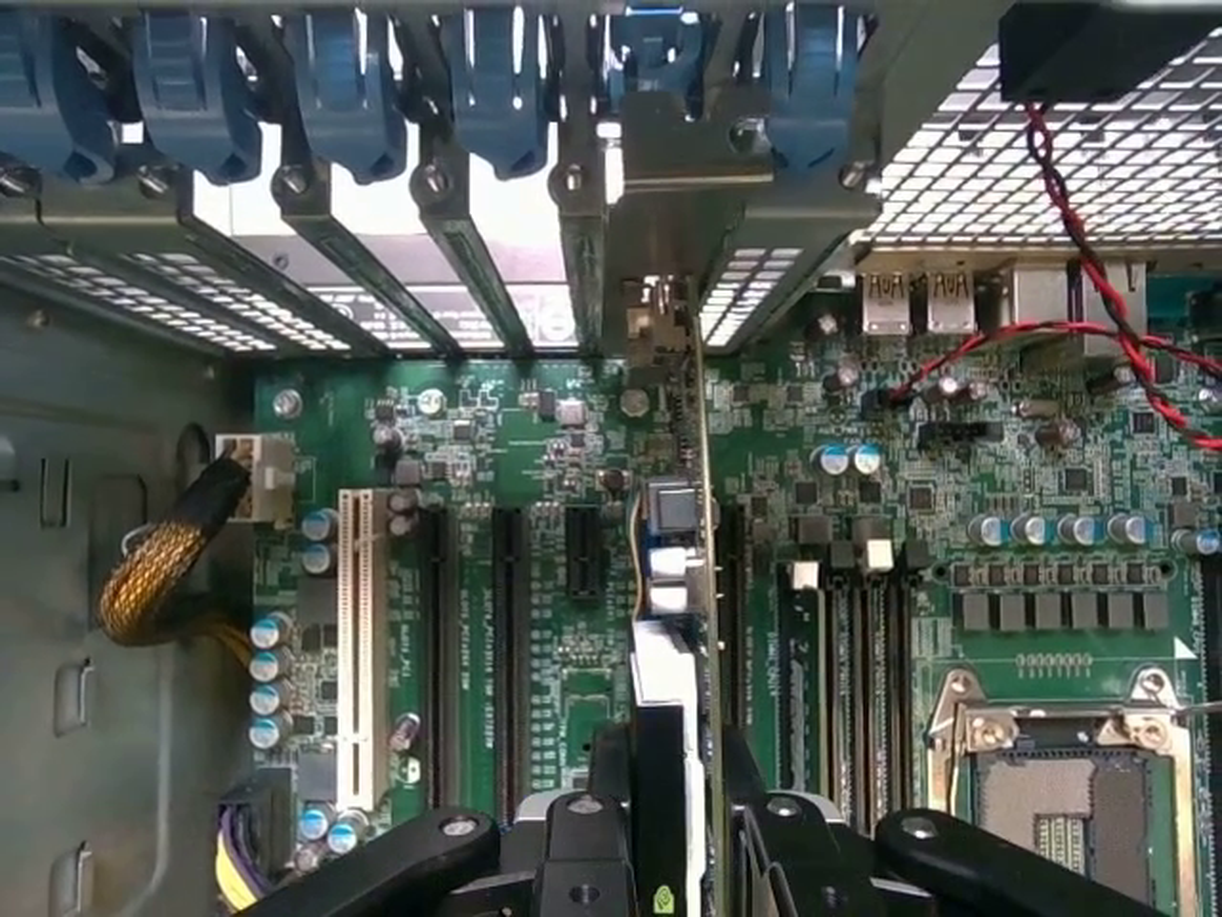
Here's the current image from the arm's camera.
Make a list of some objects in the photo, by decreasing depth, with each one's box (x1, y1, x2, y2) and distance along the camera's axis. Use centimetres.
- cylindrical capacitor: [1014, 399, 1060, 418]; 21.8 cm
- black memory slot: [420, 510, 462, 808]; 21.5 cm
- black memory slot: [493, 508, 531, 823]; 21.4 cm
- cylindrical capacitor: [1170, 529, 1222, 556]; 21.4 cm
- green computer motherboard: [256, 336, 1222, 913]; 21.3 cm
- cylindrical capacitor: [1033, 418, 1081, 449]; 21.1 cm
- cylindrical capacitor: [1010, 514, 1048, 546]; 21.1 cm
- cylindrical capacitor: [811, 445, 850, 476]; 21.1 cm
- cylindrical capacitor: [300, 508, 340, 543]; 21.0 cm
- cylindrical capacitor: [1058, 516, 1096, 548]; 21.0 cm
- cylindrical capacitor: [1107, 514, 1148, 546]; 21.0 cm
- cylindrical capacitor: [968, 514, 1004, 548]; 20.9 cm
- cylindrical capacitor: [300, 543, 336, 577]; 20.9 cm
- cylindrical capacitor: [250, 611, 292, 650]; 20.8 cm
- cylindrical capacitor: [327, 810, 370, 854]; 20.6 cm
- cylindrical capacitor: [248, 680, 292, 716]; 20.6 cm
- cylindrical capacitor: [248, 648, 292, 684]; 20.6 cm
- cylindrical capacitor: [248, 713, 292, 751]; 20.6 cm
- cylindrical capacitor: [298, 802, 334, 842]; 20.5 cm
- white PCI slot: [336, 489, 390, 810]; 20.3 cm

